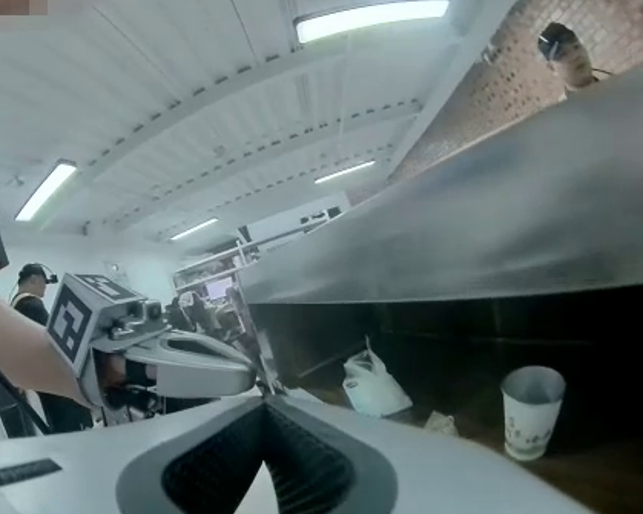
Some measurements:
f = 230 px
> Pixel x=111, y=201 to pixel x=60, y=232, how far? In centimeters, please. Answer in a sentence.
That's roughly 96.5 cm.
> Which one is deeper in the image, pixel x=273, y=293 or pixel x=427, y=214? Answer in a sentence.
It would be pixel x=273, y=293.
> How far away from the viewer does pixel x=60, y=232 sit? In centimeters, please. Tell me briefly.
Maybe 207.6 cm.
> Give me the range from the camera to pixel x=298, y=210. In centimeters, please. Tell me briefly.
About 425.9 cm from the camera.
